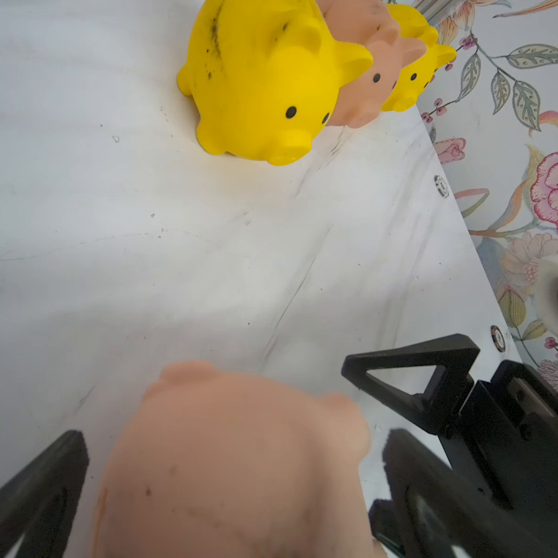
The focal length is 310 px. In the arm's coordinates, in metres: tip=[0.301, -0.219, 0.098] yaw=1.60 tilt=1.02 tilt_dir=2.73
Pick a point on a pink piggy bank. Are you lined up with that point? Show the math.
Pink piggy bank: pixel (360, 22)
Spot straight below the gripper: (142, 436)
Error right in the image ≈ 0.111 m
Error up in the image ≈ 0.283 m
Image right, in the arm's axes = (cos(yaw), sin(yaw)) = (cos(1.60), sin(1.60)) = (-0.029, 1.000)
Image up, in the arm's axes = (-sin(yaw), cos(yaw)) = (-1.000, -0.029)
Move = error right * image right + error up * image up = 0.111 * (-0.029, 1.000) + 0.283 * (-1.000, -0.029) = (-0.286, 0.103) m
Goal = tip + move = (0.301, -0.219) + (-0.286, 0.103) = (0.015, -0.116) m
Length of the move = sqrt((-0.286)^2 + 0.103^2) = 0.304 m
Lined up (within 0.02 m)? 0.304 >= 0.02, so no
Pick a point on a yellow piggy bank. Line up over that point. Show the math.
Yellow piggy bank: pixel (264, 74)
Spot straight below the gripper: (142, 436)
Error right in the image ≈ 0.022 m
Error up in the image ≈ 0.177 m
Image right, in the arm's axes = (cos(yaw), sin(yaw)) = (cos(1.60), sin(1.60)) = (-0.029, 1.000)
Image up, in the arm's axes = (-sin(yaw), cos(yaw)) = (-1.000, -0.029)
Move = error right * image right + error up * image up = 0.022 * (-0.029, 1.000) + 0.177 * (-1.000, -0.029) = (-0.178, 0.017) m
Goal = tip + move = (0.301, -0.219) + (-0.178, 0.017) = (0.123, -0.202) m
Length of the move = sqrt((-0.178)^2 + 0.017^2) = 0.179 m
Already lined up (within 0.02 m)? 0.179 >= 0.02, so no
